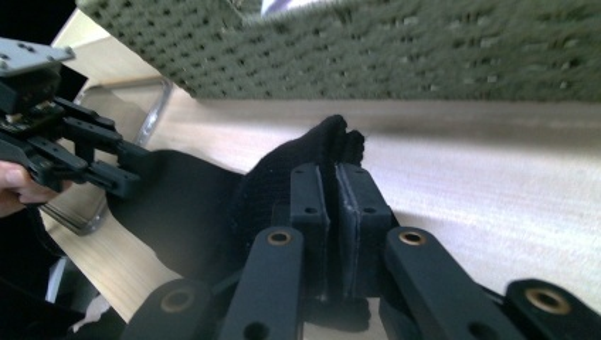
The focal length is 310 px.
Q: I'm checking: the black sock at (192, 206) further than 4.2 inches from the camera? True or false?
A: True.
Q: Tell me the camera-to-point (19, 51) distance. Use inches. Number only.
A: 9.3
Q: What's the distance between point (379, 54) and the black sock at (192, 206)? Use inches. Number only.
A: 6.8
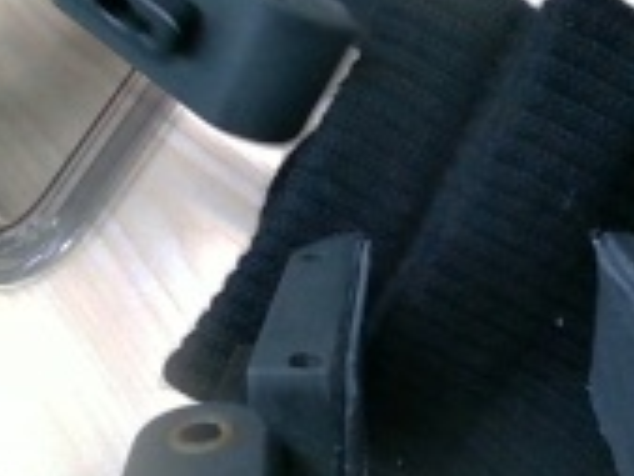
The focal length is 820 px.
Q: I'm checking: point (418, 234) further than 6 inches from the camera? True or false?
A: False.
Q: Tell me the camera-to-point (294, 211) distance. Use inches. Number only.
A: 4.7
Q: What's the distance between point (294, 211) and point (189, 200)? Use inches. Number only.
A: 2.6
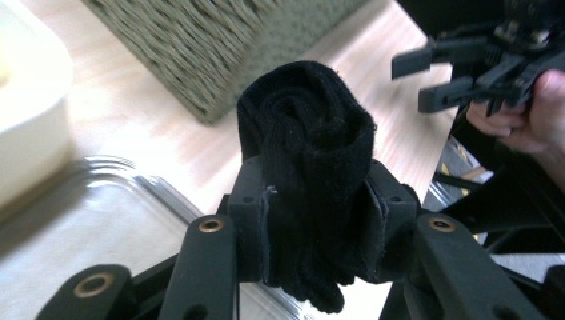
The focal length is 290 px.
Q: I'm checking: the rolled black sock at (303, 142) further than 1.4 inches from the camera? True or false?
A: True.
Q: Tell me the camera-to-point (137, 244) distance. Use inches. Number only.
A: 6.5
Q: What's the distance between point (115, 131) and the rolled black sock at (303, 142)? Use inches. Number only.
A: 5.8
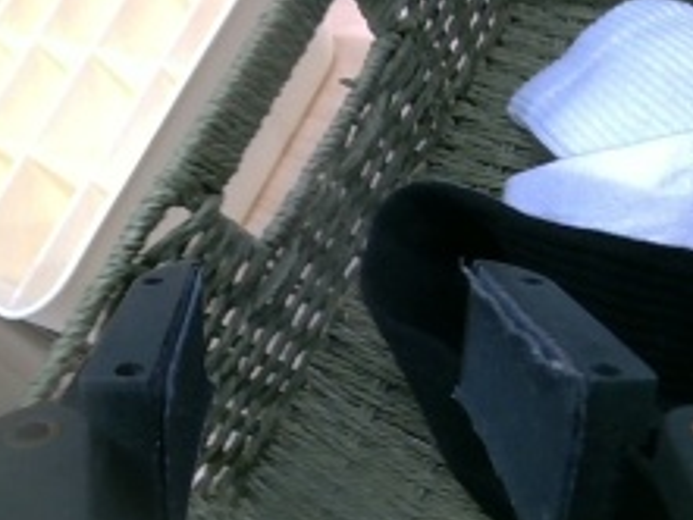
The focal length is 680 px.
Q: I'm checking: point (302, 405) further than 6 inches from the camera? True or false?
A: True.
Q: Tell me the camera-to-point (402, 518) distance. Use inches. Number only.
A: 8.8
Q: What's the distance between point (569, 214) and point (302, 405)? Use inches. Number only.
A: 4.5
